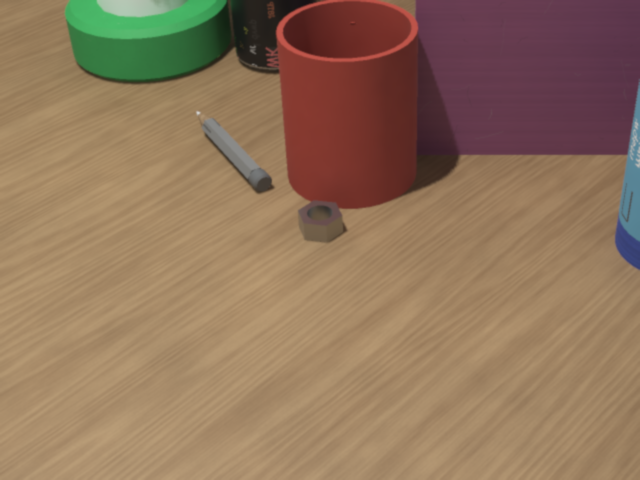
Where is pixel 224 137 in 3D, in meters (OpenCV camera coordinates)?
(-0.052, -0.055, 0.555)

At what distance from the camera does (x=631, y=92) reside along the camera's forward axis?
1.700 feet

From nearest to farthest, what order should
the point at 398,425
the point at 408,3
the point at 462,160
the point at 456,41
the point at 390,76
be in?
1. the point at 398,425
2. the point at 390,76
3. the point at 456,41
4. the point at 462,160
5. the point at 408,3

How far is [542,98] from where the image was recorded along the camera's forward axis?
20.63 inches

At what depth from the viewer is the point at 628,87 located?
0.517m

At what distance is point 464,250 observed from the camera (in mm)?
483

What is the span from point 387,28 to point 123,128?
6.60 inches

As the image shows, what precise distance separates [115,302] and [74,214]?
0.252 ft

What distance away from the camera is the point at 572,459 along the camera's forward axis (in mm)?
381

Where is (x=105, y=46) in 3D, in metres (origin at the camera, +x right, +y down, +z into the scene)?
(-0.128, -0.116, 0.615)

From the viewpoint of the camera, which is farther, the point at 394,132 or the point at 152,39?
the point at 152,39

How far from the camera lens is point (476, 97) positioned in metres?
0.526

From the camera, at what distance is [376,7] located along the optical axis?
0.513 m

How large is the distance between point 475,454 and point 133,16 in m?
0.363

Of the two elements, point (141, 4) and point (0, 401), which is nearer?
point (0, 401)

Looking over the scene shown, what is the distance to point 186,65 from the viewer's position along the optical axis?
0.627 meters

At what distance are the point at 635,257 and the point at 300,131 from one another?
0.167 meters
